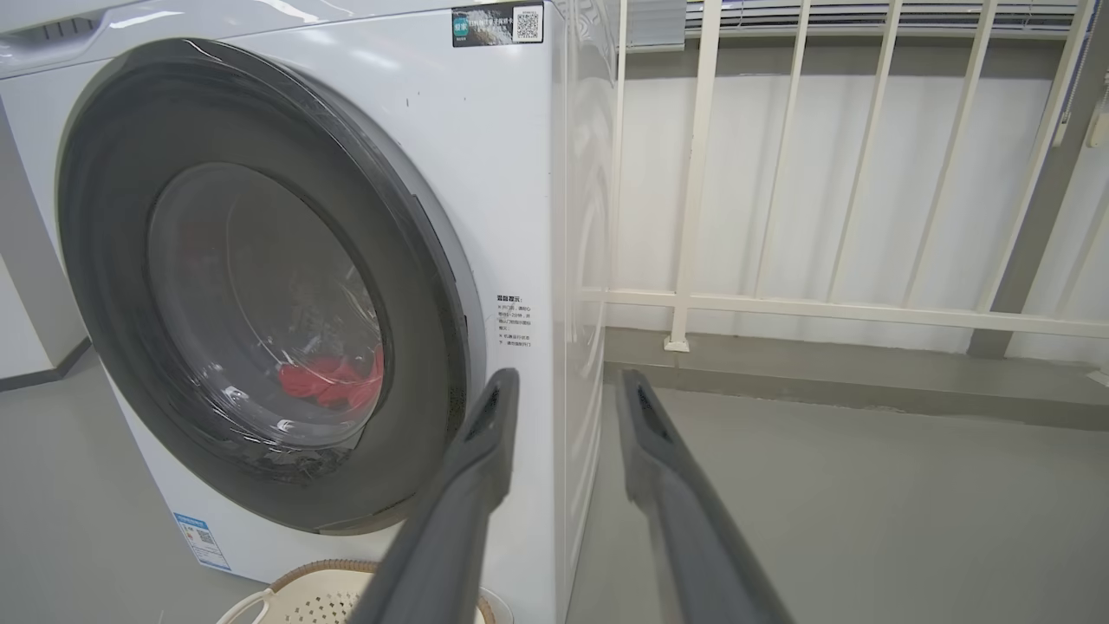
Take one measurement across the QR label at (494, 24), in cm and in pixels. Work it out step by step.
Real span ≈ 6.5 cm
Edges: (452, 27), (542, 22)
Apparent span = √((542 - 452)² + (27 - 22)²) = 90 px
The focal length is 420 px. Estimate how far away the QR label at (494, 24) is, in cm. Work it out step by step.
Distance = focal length × real span / apparent span = 420 × 6.5 / 90 = 30.3 cm
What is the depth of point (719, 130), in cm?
121.0
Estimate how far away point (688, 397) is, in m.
1.218
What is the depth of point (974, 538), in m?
0.728
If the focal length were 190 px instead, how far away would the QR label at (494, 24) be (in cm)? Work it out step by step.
Distance = focal length × real span / apparent span = 190 × 6.5 / 90 = 13.7 cm
